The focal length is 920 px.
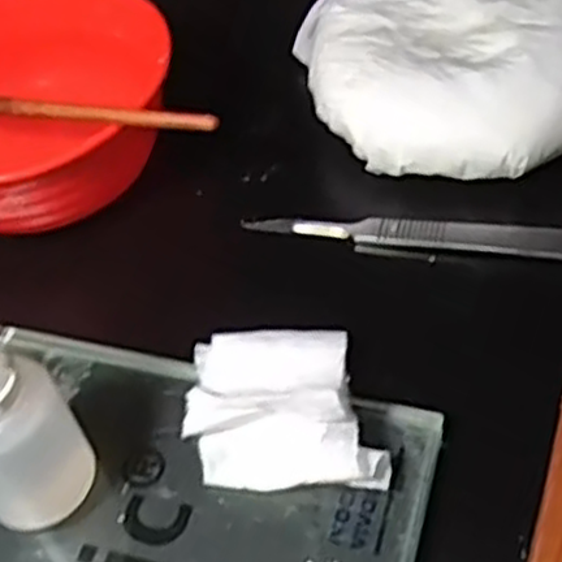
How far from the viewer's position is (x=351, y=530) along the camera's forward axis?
0.832 ft

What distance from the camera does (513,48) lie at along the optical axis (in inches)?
12.55

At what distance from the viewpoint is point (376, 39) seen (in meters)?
0.333

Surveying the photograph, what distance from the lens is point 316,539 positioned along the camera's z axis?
253 mm

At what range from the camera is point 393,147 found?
31.8 centimetres

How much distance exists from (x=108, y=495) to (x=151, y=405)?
31mm

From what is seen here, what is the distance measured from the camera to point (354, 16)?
1.123ft

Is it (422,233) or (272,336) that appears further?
(422,233)

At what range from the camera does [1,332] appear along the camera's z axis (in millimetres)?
309

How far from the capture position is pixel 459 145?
311 mm

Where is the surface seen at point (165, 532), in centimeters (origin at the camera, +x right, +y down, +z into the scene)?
(-3.2, 6.9, 26.1)

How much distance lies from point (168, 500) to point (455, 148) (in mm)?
148

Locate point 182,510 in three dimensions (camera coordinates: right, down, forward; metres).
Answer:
(-0.027, 0.064, 0.264)

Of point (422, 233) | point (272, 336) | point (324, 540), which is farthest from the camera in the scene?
point (422, 233)

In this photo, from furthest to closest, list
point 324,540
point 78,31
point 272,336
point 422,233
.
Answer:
1. point 78,31
2. point 422,233
3. point 272,336
4. point 324,540

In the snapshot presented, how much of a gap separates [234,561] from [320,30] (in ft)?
0.650

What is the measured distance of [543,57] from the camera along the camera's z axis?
31.2cm

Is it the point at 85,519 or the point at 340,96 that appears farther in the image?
the point at 340,96

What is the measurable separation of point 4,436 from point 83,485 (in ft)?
0.121

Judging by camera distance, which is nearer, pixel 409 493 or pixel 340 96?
pixel 409 493

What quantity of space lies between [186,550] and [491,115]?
0.554 feet

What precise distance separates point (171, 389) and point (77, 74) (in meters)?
0.135

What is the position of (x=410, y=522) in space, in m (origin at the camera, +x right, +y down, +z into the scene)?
(0.035, 0.066, 0.254)
